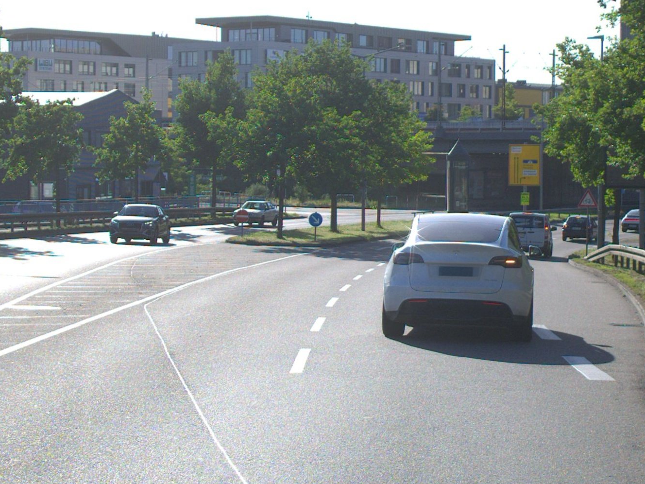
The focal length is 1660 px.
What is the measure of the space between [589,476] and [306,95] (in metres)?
61.4

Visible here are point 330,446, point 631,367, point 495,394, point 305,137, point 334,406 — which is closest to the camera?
point 330,446

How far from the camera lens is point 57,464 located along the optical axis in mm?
10304

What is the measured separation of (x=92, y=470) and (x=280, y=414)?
311cm

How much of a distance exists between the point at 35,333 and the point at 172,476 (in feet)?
36.6

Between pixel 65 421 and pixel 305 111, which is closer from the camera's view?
pixel 65 421

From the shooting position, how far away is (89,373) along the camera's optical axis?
16.1m

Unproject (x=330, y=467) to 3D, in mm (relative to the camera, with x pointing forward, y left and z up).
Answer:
(10344, -51, -1390)

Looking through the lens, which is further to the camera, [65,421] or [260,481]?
[65,421]

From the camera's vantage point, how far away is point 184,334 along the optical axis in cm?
2177

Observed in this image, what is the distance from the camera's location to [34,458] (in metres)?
10.5

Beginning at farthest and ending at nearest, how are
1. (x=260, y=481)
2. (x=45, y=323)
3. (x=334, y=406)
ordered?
(x=45, y=323) > (x=334, y=406) > (x=260, y=481)

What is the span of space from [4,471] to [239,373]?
669 cm

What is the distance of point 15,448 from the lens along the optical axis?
1087cm

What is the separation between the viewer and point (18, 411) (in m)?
12.9

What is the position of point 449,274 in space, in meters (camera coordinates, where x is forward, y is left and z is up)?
(20.12, -1.54, -0.39)

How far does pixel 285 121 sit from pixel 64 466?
201ft

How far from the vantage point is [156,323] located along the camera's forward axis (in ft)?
76.7

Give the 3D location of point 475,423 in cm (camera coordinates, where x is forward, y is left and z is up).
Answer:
(1277, -118, -138)

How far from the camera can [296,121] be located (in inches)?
2767

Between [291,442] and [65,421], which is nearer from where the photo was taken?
[291,442]

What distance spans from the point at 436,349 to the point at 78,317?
6.20 metres

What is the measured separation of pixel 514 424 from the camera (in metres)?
12.8
